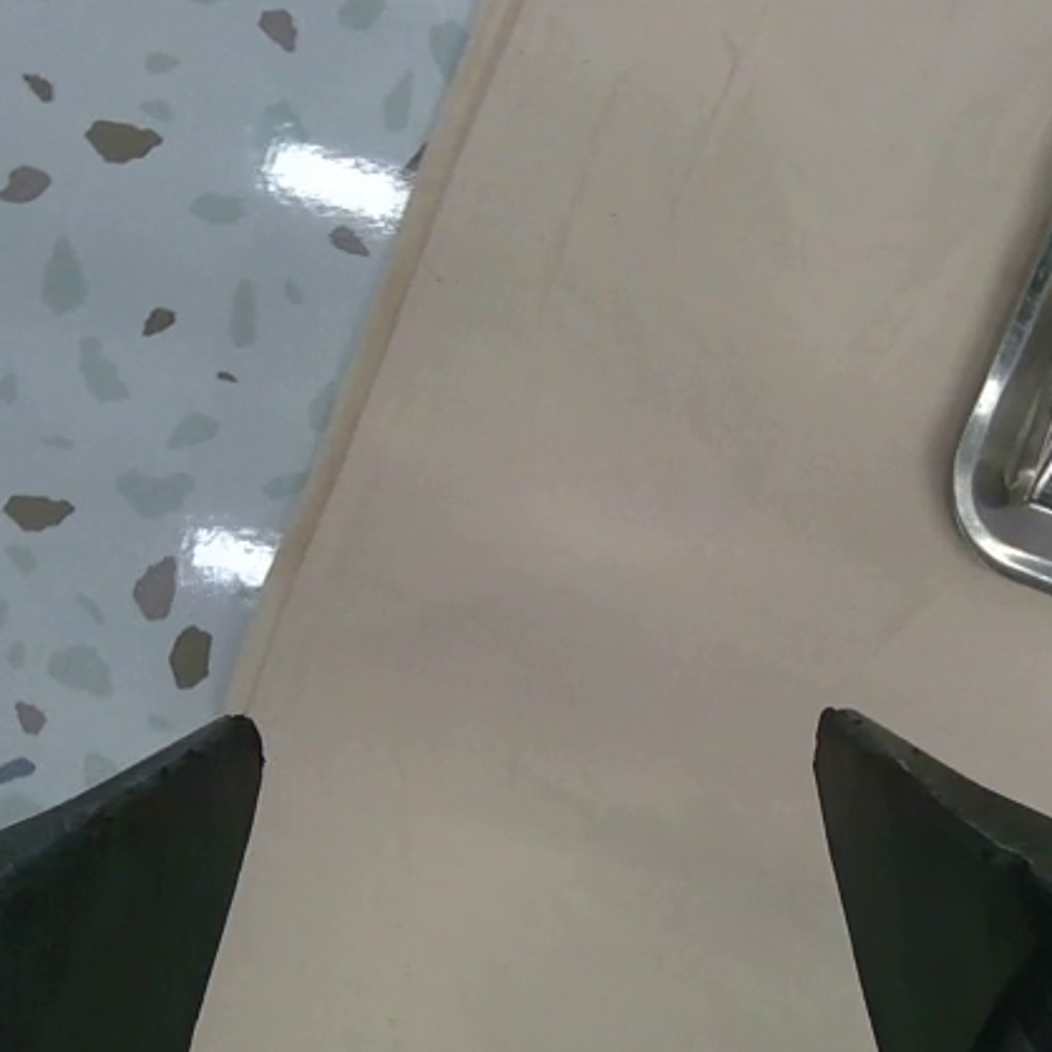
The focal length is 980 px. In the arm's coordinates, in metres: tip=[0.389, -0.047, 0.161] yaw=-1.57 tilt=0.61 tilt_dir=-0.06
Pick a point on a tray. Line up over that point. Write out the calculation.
Tray: at (1028, 497)
Spot straight below the gripper: (537, 530)
Gap right in the image ≈ 0.148 m
Gap up in the image ≈ 0.011 m
Image right, in the arm's axes = (cos(yaw), sin(yaw)) = (cos(-1.57), sin(-1.57)) = (0.001, -1.000)
Image up, in the arm's axes = (-sin(yaw), cos(yaw)) = (1.000, 0.001)
Move = gap right × image right + gap up × image up = 0.148 × (0.001, -1.000) + 0.011 × (1.000, 0.001) = (0.011, -0.148) m
Goal = tip + move = (0.389, -0.047) + (0.011, -0.148) = (0.400, -0.195) m
Length of the move = √(0.011² + (-0.148)²) = 0.148 m
Lined up to begin with (within 0.02 m)? 0.148 ≥ 0.02, so no
